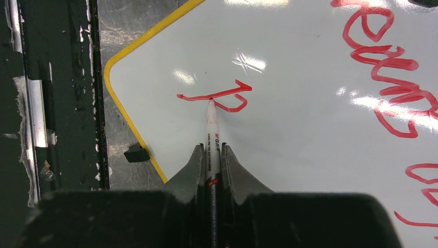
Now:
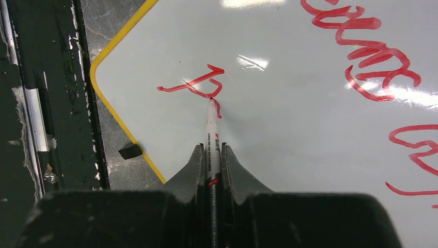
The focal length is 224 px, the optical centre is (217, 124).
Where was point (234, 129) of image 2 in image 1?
[252, 146]
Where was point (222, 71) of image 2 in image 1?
[250, 88]
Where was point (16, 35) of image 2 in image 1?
[23, 21]
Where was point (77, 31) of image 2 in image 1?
[89, 23]
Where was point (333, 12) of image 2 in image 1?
[373, 49]
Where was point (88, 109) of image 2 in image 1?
[93, 106]
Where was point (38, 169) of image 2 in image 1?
[35, 165]
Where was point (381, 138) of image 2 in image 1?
[397, 171]
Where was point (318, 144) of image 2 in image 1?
[336, 169]
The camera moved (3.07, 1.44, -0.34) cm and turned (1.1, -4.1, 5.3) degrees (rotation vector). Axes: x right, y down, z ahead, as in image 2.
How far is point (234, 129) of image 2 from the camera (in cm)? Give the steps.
In image 1: (252, 146)
Lens distortion: small
With the camera's turn undone = (252, 146) rotated by (-1.1, 4.1, -5.3) degrees = (271, 147)
Shift in x = 271 - 234 = 37 px
Pixels from centre = 271 - 217 = 54 px
Depth = (focal length * move right - pixels from centre * move ahead) / shift = (224 * 3.07 - 54 * (-0.34)) / 37 = (687.68 - (-18.36)) / 37 = 706.04 / 37 = 19.1 cm
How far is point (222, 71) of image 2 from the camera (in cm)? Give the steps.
In image 1: (250, 88)
Lens distortion: small
With the camera's turn undone = (250, 88) rotated by (-1.1, 4.1, -5.3) degrees = (263, 88)
Shift in x = 263 - 222 = 41 px
Pixels from centre = 263 - 217 = 46 px
Depth = (focal length * move right - pixels from centre * move ahead) / shift = (224 * 3.07 - 46 * (-0.34)) / 41 = (687.68 - (-15.64)) / 41 = 703.32 / 41 = 17.2 cm
